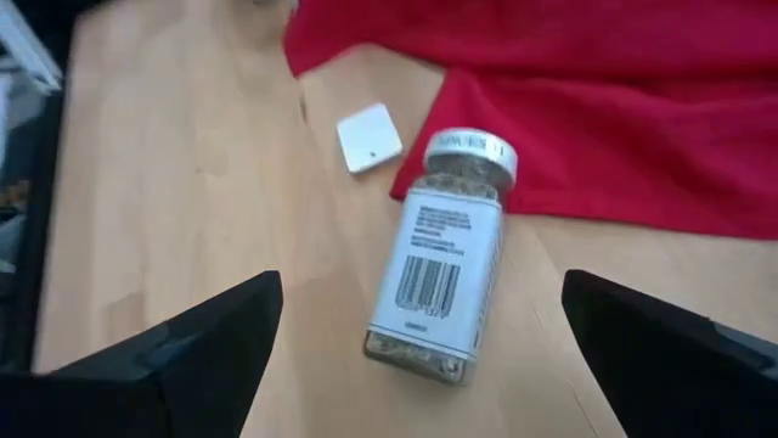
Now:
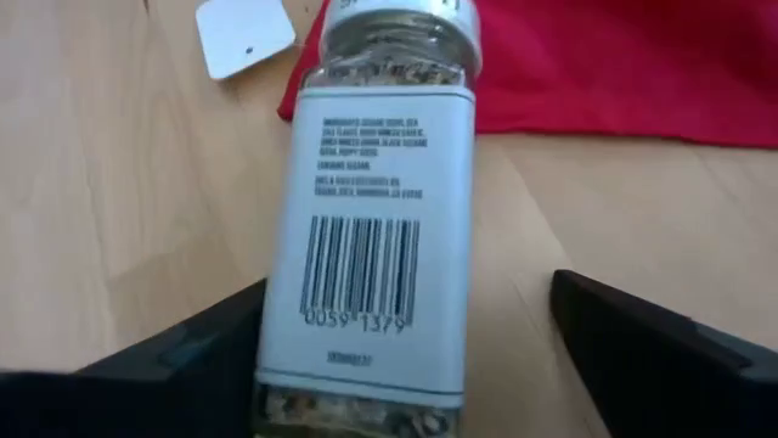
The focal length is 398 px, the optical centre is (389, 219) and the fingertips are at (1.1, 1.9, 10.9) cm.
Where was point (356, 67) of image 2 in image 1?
[441, 180]
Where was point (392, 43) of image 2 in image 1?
[461, 169]
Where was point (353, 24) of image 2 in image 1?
[442, 156]
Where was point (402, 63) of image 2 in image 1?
[466, 182]
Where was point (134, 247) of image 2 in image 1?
[296, 273]
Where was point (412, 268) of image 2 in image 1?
[453, 289]
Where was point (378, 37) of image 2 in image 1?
[455, 165]
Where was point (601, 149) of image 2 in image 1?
[595, 227]
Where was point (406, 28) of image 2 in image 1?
[470, 163]
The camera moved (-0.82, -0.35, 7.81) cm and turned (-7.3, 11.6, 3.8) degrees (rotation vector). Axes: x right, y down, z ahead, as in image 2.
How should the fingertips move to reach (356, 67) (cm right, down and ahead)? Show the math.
Match in image 1: (441, 180)
Lens distortion: small
Corrected for the turn = (441, 180) rotated by (7.3, -11.6, -3.8) degrees = (356, 127)
Shift in y = 127 - 67 = 60 px
Pixels from centre = 127 - 219 = -92 px
Depth = (focal length · move down - pixels from centre · move ahead) / shift = (398 · (-0.35) - (-92) · 7.81) / 60 = (-139.3 - (-718.52)) / 60 = 579.22 / 60 = 9.7 cm
Right of the camera = (x - centre x) · depth / focal length = (356 - 389) · 9.7 / 398 = -0.8 cm
Down from the camera = (y - centre y) · depth / focal length = (67 - 219) · 9.7 / 398 = -3.7 cm
From the fingertips = (right, down, depth) - fingertips = (-0.8, -3.7, 9.7) - (1.1, 1.9, 10.9) = (-1.9, -5.6, -1.2) cm
Between the fingers? no
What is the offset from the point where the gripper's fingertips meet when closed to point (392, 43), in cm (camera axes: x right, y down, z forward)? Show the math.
Match in image 1: (461, 169)
Lens distortion: small
Corrected for the turn = (461, 169) rotated by (7.3, -11.6, -3.8) degrees = (375, 115)
Shift in y = 115 - 43 = 72 px
Pixels from centre = 115 - 219 = -104 px
Depth = (focal length · move down - pixels from centre · move ahead) / shift = (398 · (-0.35) - (-104) · 7.81) / 72 = (-139.3 - (-812.24)) / 72 = 672.94 / 72 = 9.3 cm
Right of the camera = (x - centre x) · depth / focal length = (392 - 389) · 9.3 / 398 = 0.1 cm
Down from the camera = (y - centre y) · depth / focal length = (43 - 219) · 9.3 / 398 = -4.1 cm
From the fingertips = (right, down, depth) - fingertips = (0.1, -4.1, 9.3) - (1.1, 1.9, 10.9) = (-1.0, -6.0, -1.6) cm
Between the fingers? no
